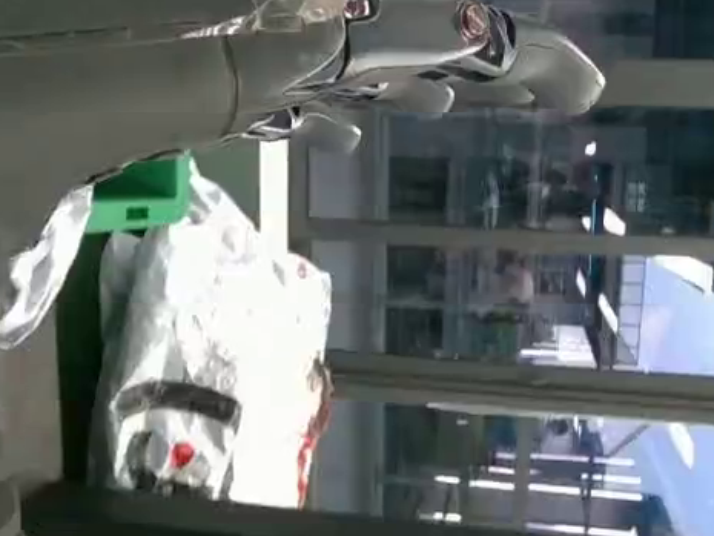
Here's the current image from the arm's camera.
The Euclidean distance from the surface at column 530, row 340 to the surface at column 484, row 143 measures 0.59 m.
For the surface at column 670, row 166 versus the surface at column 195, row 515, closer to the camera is the surface at column 195, row 515.
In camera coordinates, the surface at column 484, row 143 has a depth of 1.87 m.
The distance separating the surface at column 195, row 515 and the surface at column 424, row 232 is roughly 1.62 m.
